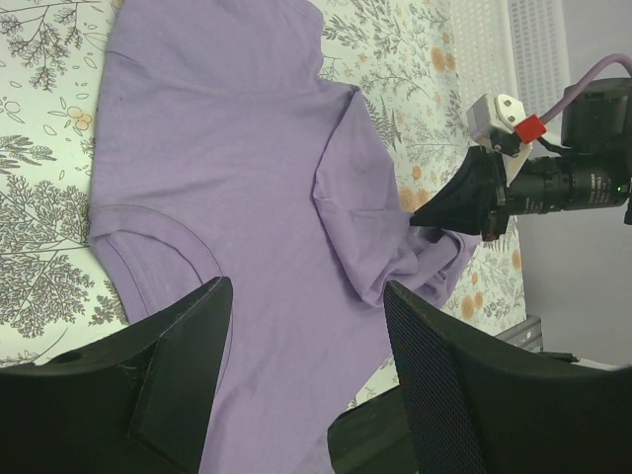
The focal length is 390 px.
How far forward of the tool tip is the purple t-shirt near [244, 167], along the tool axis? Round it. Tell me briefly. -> The approach-axis offset between the TCP and the purple t-shirt near [244, 167] is 8 inches.
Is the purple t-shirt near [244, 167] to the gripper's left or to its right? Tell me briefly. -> Compared with the jaws, the purple t-shirt near [244, 167] is off to the left.
